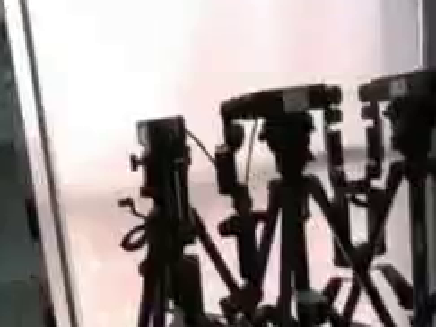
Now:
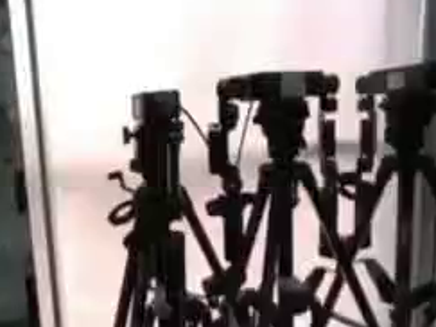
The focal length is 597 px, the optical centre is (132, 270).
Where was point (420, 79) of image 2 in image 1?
[423, 85]
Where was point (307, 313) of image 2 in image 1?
[327, 324]
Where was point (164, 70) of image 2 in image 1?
[166, 94]
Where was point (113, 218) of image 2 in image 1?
[127, 244]
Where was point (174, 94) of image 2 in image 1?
[179, 119]
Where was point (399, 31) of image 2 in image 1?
[397, 37]
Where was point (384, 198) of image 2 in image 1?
[396, 204]
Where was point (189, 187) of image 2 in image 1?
[200, 209]
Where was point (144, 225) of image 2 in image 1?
[157, 250]
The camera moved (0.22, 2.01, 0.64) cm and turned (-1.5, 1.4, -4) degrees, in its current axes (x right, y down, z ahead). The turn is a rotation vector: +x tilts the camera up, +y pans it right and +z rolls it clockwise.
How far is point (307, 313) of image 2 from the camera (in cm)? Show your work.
Same point in image 1: (327, 324)
Lens distortion: small
With the camera's turn undone = (327, 324) rotated by (1.5, -1.4, 4) degrees = (307, 321)
Disparity in y = 321 - 313 = 8 px, too small to triangulate
Estimated depth ≈ 134.9 cm
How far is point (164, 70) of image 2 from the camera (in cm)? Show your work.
Same point in image 1: (166, 94)
Lens distortion: small
With the camera's turn undone = (166, 94) rotated by (1.5, -1.4, 4) degrees = (164, 79)
Disparity in y = 79 - 70 = 9 px, too small to triangulate
Estimated depth ≈ 154.3 cm
